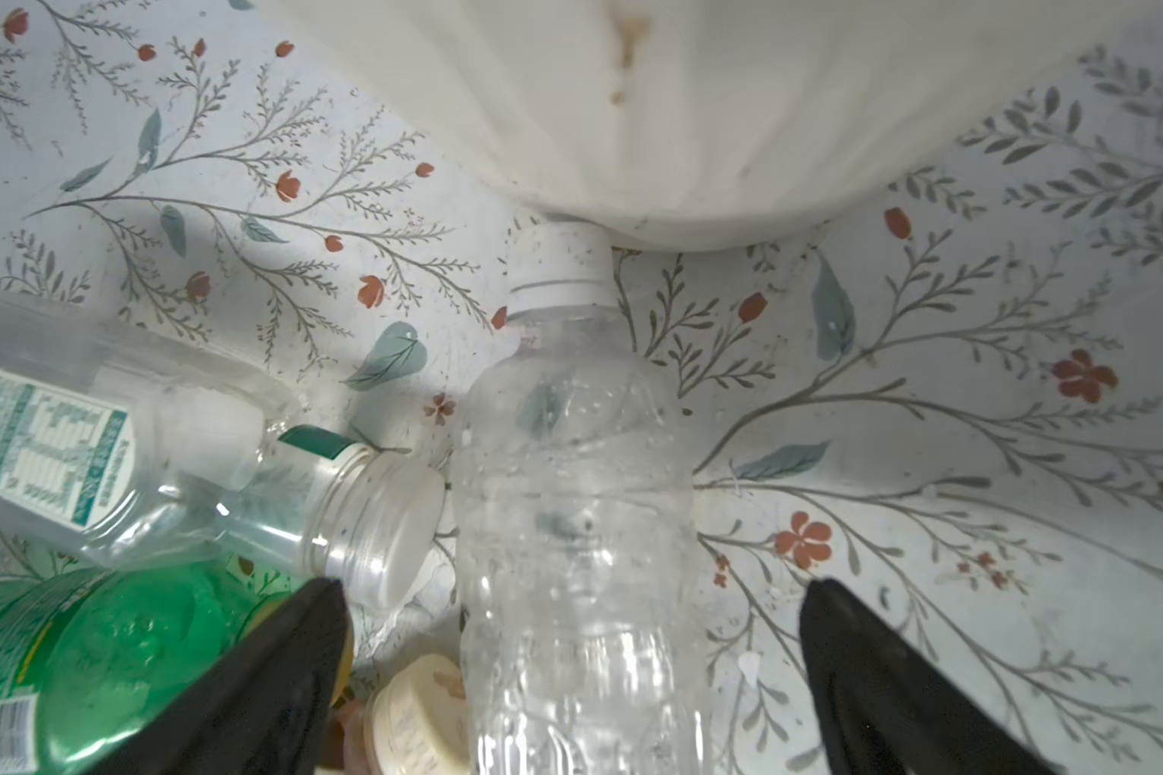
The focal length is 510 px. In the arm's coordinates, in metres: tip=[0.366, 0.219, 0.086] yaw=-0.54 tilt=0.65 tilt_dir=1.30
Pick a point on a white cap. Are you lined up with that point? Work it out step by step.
White cap: pixel (558, 249)
Where the gripper would land if lowered vertically: (582, 578)
Gap right in the image: about -0.008 m
Gap up in the image: about 0.071 m
Image right, in the arm's axes = (cos(yaw), sin(yaw)) = (cos(-0.54), sin(-0.54)) = (0.858, -0.514)
Image up, in the arm's axes = (-sin(yaw), cos(yaw)) = (0.514, 0.858)
Move = gap right * image right + gap up * image up = -0.008 * (0.858, -0.514) + 0.071 * (0.514, 0.858) = (0.030, 0.065) m
New position = tip + move = (0.366, 0.219) + (0.030, 0.065) = (0.396, 0.284) m
Length of the move = sqrt(0.030^2 + 0.065^2) = 0.072 m
Lined up (within 0.02 m)? 0.072 >= 0.02, so no
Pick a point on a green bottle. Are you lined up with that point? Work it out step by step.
Green bottle: pixel (22, 676)
Where the gripper would land if lowered vertically: (582, 578)
Gap right in the image: about -0.150 m
Gap up in the image: about -0.032 m
Image right, in the arm's axes = (cos(yaw), sin(yaw)) = (cos(-0.54), sin(-0.54)) = (0.858, -0.514)
Image up, in the arm's axes = (-sin(yaw), cos(yaw)) = (0.514, 0.858)
Move = gap right * image right + gap up * image up = -0.150 * (0.858, -0.514) + (-0.032) * (0.514, 0.858) = (-0.145, 0.050) m
New position = tip + move = (0.366, 0.219) + (-0.145, 0.050) = (0.221, 0.269) m
Length of the move = sqrt((-0.145)^2 + 0.050^2) = 0.153 m
Lined up (within 0.02 m)? 0.153 >= 0.02, so no
